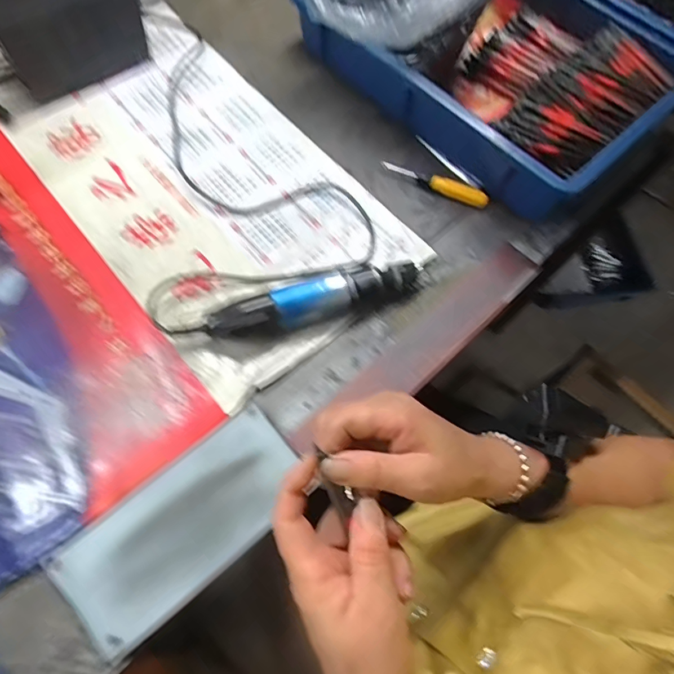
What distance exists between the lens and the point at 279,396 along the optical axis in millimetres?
419

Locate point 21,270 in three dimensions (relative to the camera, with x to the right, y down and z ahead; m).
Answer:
(-0.325, -0.069, 0.465)

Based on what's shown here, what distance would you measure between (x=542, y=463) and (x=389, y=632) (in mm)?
152

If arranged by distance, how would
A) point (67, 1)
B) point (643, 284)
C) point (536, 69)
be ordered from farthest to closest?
1. point (643, 284)
2. point (536, 69)
3. point (67, 1)

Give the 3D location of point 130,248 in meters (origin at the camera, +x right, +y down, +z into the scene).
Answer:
(-0.221, -0.095, 0.481)

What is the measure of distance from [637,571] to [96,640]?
36.3 cm

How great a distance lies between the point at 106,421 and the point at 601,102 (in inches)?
24.30

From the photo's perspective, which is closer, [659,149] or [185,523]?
[185,523]

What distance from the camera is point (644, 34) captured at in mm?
563

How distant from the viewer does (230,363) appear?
431 mm

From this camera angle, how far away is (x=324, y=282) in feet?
1.399

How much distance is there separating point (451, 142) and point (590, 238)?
0.890m

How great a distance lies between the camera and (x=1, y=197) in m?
0.496

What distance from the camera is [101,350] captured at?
431mm

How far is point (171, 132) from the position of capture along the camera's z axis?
549mm

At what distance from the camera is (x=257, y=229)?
0.498 m

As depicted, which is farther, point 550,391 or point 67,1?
point 67,1

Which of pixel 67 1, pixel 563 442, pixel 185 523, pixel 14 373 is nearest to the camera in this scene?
pixel 563 442

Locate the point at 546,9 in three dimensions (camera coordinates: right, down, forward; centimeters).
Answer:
(30.3, -47.4, 65.3)

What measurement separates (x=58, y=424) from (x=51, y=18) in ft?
1.468

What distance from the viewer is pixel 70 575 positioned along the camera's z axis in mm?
350

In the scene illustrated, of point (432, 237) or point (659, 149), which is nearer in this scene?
point (432, 237)

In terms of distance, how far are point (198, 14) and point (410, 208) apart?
16.37 inches
